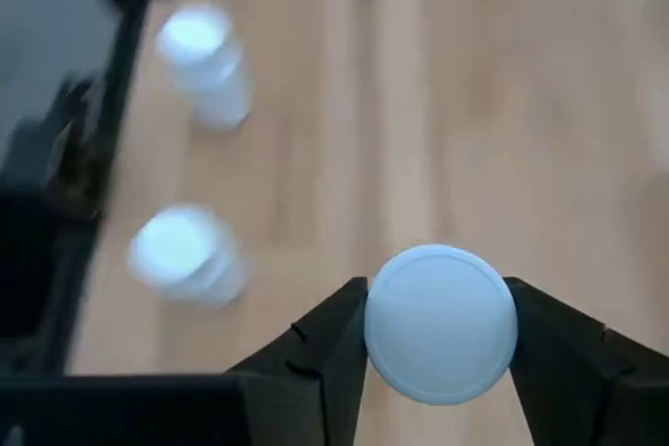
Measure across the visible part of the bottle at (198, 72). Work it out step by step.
Physical size ≈ 4.6 cm
Endpoints: (176, 85), (241, 49)
Size in pixels = √((241 − 176)² + (85 − 49)²) = 74 px
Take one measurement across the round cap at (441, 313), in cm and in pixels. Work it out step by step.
Physical size ≈ 3.4 cm
Endpoints: (441, 245), (441, 403)
Size in pixels = 403 − 245 = 158 px
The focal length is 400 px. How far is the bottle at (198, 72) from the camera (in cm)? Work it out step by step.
Distance = focal length × physical size ÷ size in pixels = 400 × 4.6 ÷ 74 = 24.9 cm
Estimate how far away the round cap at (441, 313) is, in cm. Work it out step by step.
Distance = focal length × physical size ÷ size in pixels = 400 × 3.4 ÷ 158 = 8.6 cm
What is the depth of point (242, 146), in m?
0.29
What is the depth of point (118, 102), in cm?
28.4
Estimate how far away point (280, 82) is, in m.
0.31
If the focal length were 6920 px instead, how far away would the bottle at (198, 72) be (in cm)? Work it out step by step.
Distance = focal length × physical size ÷ size in pixels = 6920 × 4.6 ÷ 74 = 430.2 cm
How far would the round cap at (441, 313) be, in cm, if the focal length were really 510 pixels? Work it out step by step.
Distance = focal length × physical size ÷ size in pixels = 510 × 3.4 ÷ 158 = 11.0 cm
